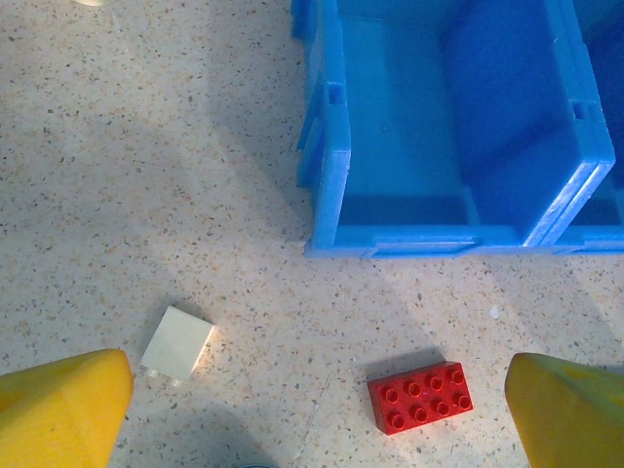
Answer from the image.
With respect to the red brick at column 421, row 397, does a leftward slide of the gripper in the camera image move it toward it or away from it?
Away from it

Suppose this photo were printed on window glass so it reads correctly from indoors. Seen from indoors, is the red brick at column 421, row 397 to the left or right of the white brick at column 177, row 343?
Right

After a horizontal flip of this frame, like a selfie preview, where would the white brick at column 177, row 343 appear: right or left?
Right

